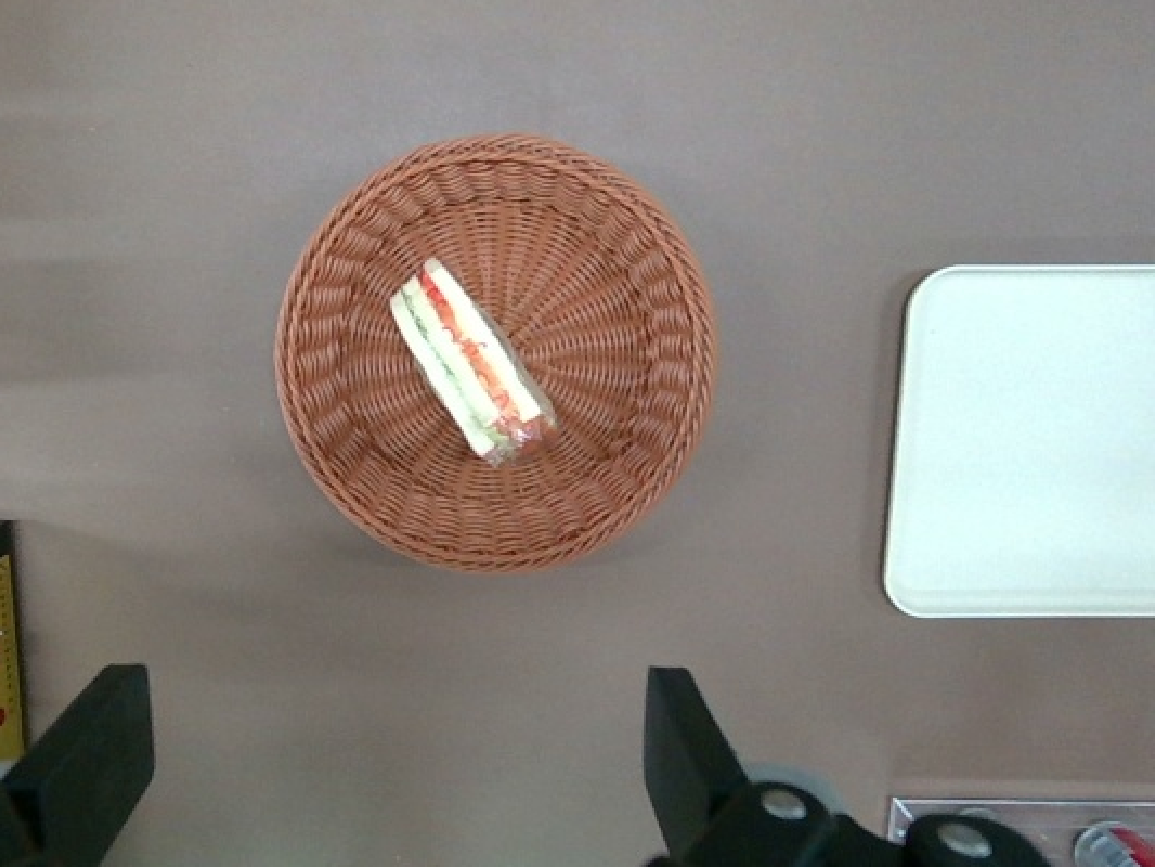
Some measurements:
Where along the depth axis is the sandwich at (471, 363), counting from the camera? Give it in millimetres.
518 millimetres.
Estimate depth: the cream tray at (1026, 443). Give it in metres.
0.622 metres.
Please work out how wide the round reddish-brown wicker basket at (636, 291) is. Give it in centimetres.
29.1 centimetres.
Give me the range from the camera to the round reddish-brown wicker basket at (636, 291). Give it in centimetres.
58.8 centimetres.
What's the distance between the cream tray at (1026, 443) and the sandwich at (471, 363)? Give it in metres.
0.430 metres.
